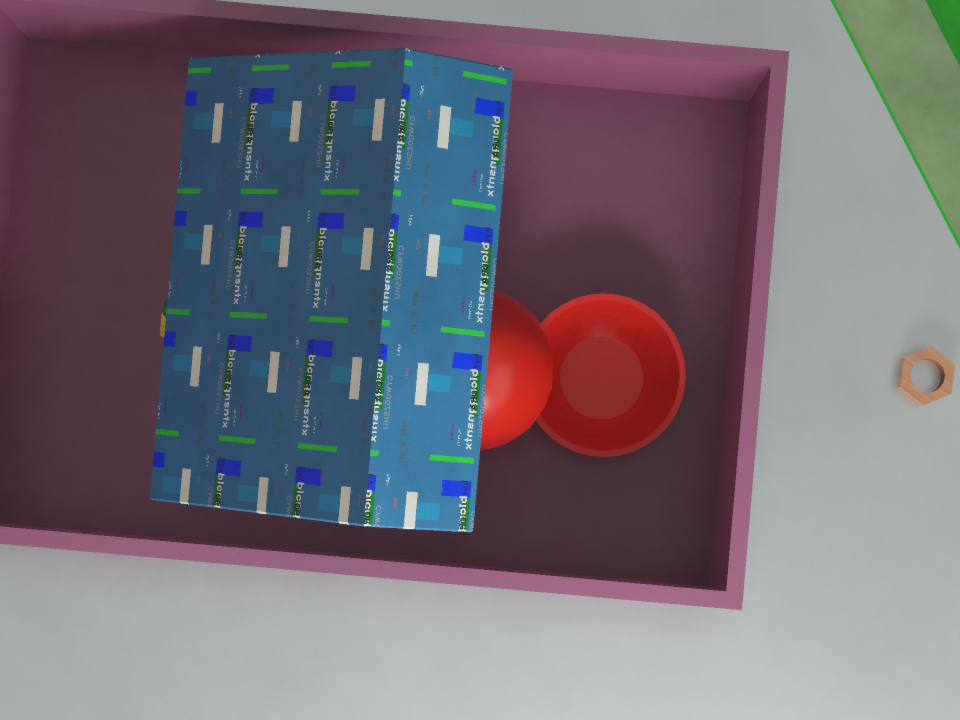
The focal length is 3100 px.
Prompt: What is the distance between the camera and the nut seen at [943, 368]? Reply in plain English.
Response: The range from the camera to the nut seen at [943, 368] is 5.1 ft.

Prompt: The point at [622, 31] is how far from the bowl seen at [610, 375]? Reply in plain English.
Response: The estimated distance from the point at [622, 31] to the bowl seen at [610, 375] is 0.6 ft.

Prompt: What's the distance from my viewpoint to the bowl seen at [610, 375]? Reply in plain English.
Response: Measured from the camera, the bowl seen at [610, 375] is 5.1 ft away.

